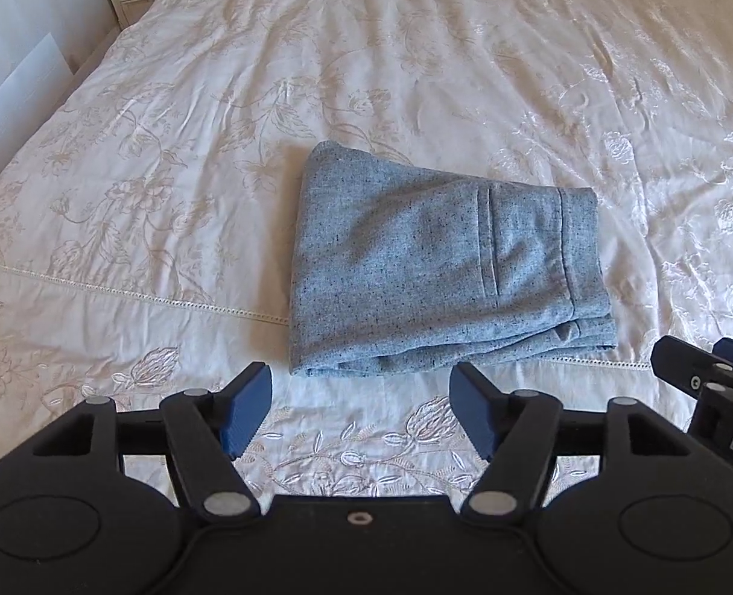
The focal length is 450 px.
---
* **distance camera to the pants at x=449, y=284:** 16 inches.
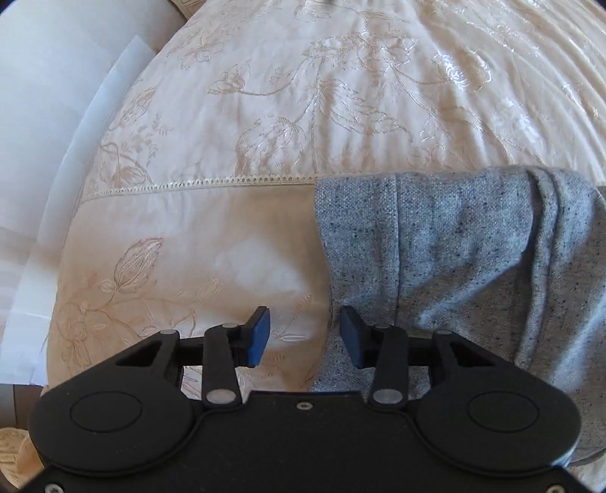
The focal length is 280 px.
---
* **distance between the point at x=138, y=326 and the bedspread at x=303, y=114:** 7 inches.
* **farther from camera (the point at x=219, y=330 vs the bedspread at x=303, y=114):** The bedspread at x=303, y=114.
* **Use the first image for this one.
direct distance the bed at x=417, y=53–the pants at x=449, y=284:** 16 inches.
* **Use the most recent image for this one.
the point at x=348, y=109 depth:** 7 inches.
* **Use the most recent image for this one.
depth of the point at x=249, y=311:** 6 inches.
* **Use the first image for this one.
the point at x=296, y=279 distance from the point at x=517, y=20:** 25 inches.
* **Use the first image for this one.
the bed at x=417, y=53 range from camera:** 24 inches.
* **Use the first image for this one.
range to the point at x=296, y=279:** 16 inches.
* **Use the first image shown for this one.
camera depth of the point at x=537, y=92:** 23 inches.
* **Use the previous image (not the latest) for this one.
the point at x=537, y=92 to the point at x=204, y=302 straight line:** 21 inches.
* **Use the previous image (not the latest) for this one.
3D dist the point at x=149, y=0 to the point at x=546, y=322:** 73 inches.
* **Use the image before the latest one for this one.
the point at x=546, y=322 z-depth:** 15 inches.
